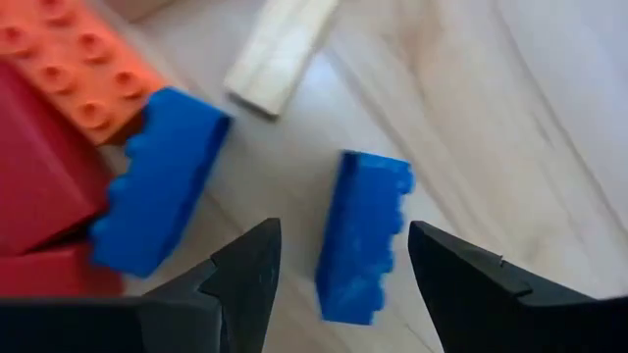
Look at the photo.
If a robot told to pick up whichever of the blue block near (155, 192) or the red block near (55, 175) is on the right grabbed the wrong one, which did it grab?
the red block
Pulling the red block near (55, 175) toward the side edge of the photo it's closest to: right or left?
left
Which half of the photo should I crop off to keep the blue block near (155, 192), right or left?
right
